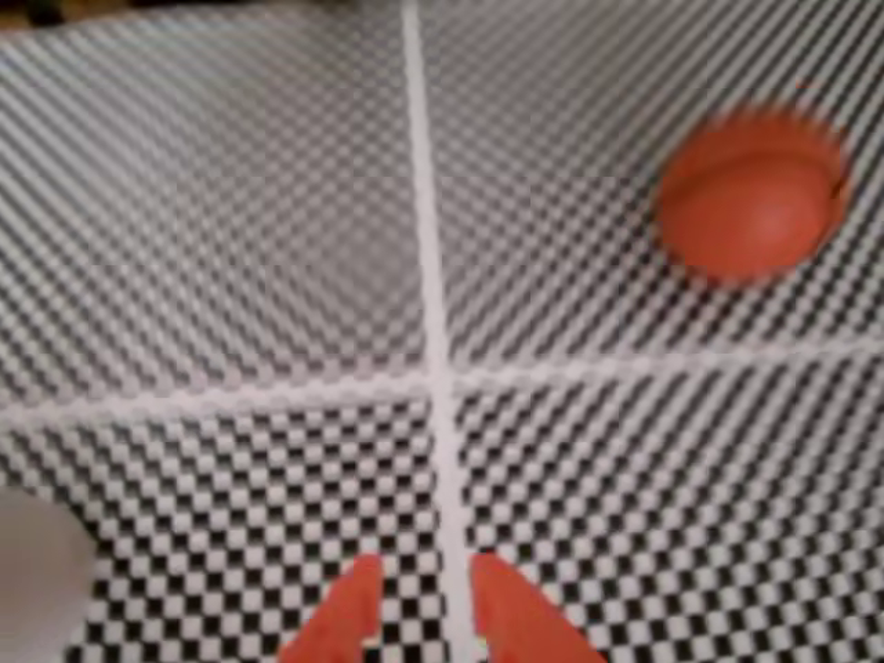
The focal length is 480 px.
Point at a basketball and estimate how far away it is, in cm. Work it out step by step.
Position in the image: (746, 200)
Endpoints: (730, 116), (769, 273)
Apparent size = sqrt((769 - 730)**2 + (273 - 116)**2) = 162 px
True size ~ 6.0 cm
Depth = focal length * true size / apparent size = 480 * 6.0 / 162 = 17.8 cm
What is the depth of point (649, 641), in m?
0.159
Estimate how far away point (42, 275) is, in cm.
20.0
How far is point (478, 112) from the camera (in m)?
0.234
